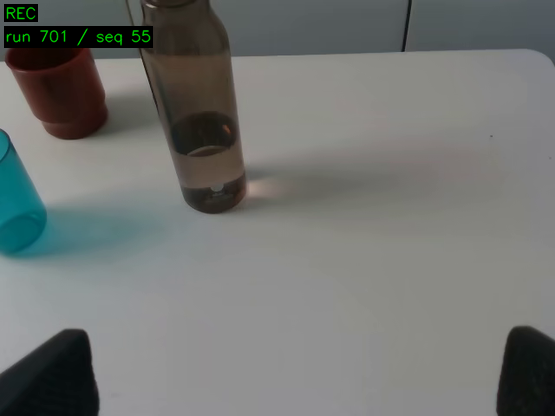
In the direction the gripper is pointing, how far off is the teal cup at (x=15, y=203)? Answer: 304 millimetres
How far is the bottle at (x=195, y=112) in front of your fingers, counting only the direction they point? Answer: 291 millimetres
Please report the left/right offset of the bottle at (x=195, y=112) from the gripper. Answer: left: 56 millimetres
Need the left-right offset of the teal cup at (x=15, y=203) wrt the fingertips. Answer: left: 206 millimetres
